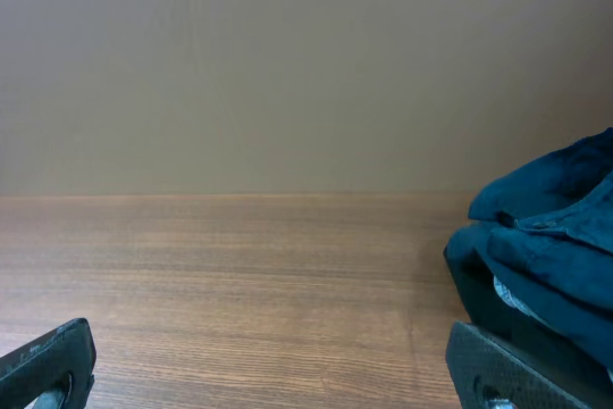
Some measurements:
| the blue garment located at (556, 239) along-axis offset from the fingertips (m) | 0.158 |
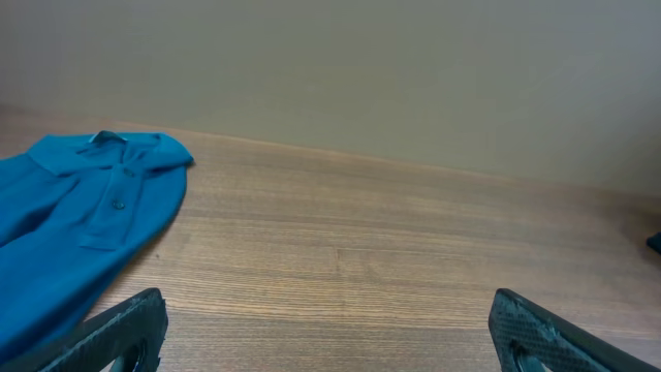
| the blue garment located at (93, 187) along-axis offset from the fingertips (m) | 0.256 |
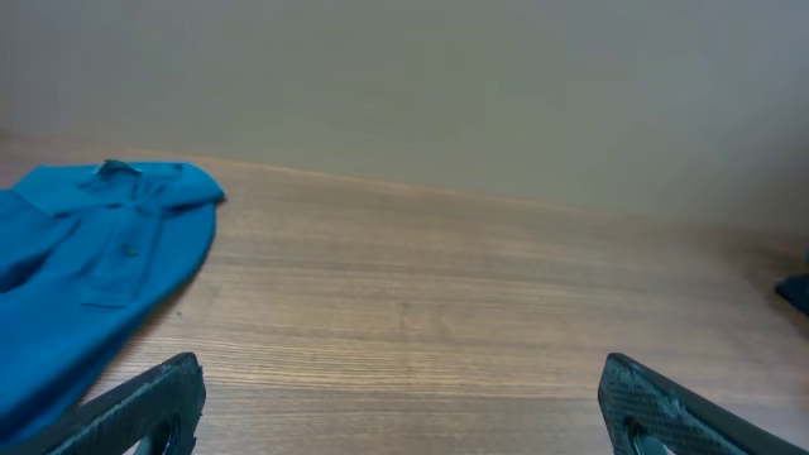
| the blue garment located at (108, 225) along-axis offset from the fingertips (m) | 0.259 |
